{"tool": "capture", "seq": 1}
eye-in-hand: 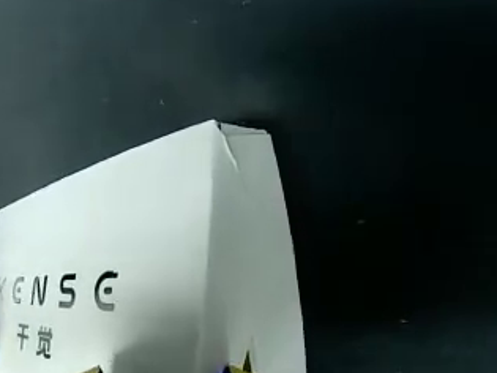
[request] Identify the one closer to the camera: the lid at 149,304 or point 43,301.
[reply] the lid at 149,304
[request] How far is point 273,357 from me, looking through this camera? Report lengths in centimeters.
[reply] 12.7 cm
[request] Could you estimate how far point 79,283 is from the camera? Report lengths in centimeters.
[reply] 12.9 cm
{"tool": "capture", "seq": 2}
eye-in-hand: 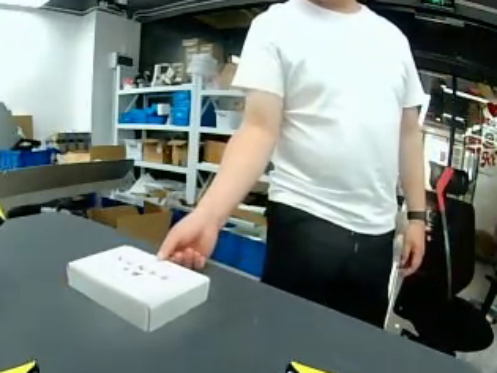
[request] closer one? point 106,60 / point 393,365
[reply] point 393,365
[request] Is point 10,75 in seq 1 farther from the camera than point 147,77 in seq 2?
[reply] no
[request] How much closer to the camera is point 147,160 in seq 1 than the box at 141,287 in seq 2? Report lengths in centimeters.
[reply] 31.5 cm
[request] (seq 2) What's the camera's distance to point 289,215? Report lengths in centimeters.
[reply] 75.5 cm
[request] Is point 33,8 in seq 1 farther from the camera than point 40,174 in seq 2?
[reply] no
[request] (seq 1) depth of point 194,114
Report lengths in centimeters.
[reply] 15.9 cm
